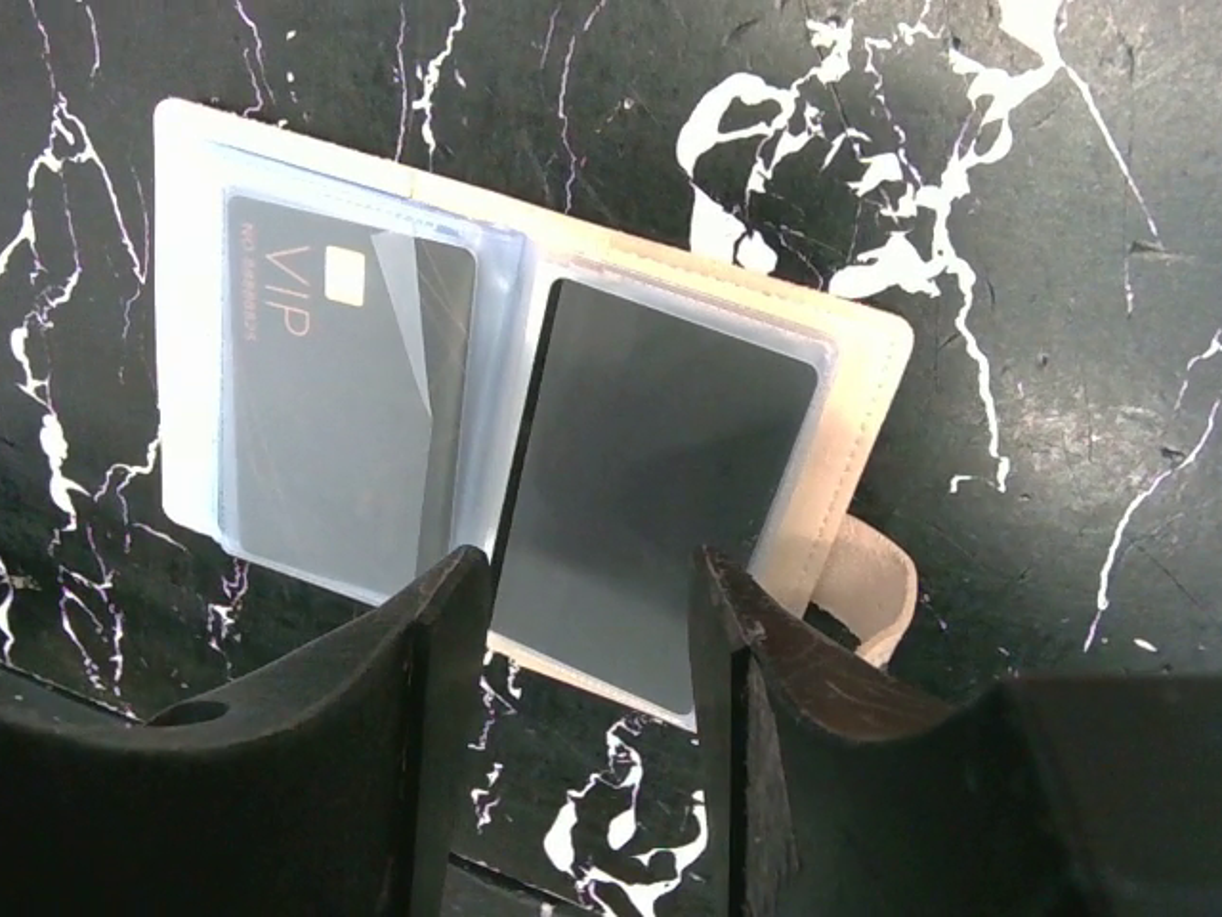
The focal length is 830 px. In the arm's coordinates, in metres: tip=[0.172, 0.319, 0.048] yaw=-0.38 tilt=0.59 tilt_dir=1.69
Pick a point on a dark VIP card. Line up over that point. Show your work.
Dark VIP card: at (346, 291)
Going straight down, the gripper lands at: (628, 503)
Error right in the image ≈ -0.062 m
Error up in the image ≈ 0.042 m
Image right, in the arm's axes = (cos(yaw), sin(yaw)) = (cos(-0.38), sin(-0.38)) = (0.929, -0.371)
Image up, in the arm's axes = (-sin(yaw), cos(yaw)) = (0.371, 0.929)
Move = error right × image right + error up × image up = -0.062 × (0.929, -0.371) + 0.042 × (0.371, 0.929) = (-0.042, 0.062) m
Goal = tip + move = (0.172, 0.319) + (-0.042, 0.062) = (0.130, 0.381) m
Distance to move = √((-0.042)² + 0.062²) = 0.075 m
Lined up already (within 0.02 m)? 0.075 ≥ 0.02, so no
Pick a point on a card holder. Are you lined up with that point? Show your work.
Card holder: at (464, 371)
Going straight down, the gripper lands at: (628, 503)
Error right in the image ≈ -0.036 m
Error up in the image ≈ 0.026 m
Image right, in the arm's axes = (cos(yaw), sin(yaw)) = (cos(-0.38), sin(-0.38)) = (0.929, -0.371)
Image up, in the arm's axes = (-sin(yaw), cos(yaw)) = (0.371, 0.929)
Move = error right × image right + error up × image up = -0.036 × (0.929, -0.371) + 0.026 × (0.371, 0.929) = (-0.024, 0.038) m
Goal = tip + move = (0.172, 0.319) + (-0.024, 0.038) = (0.148, 0.357) m
Distance to move = √((-0.024)² + 0.038²) = 0.045 m
Lined up (within 0.02 m)? 0.045 ≥ 0.02, so no
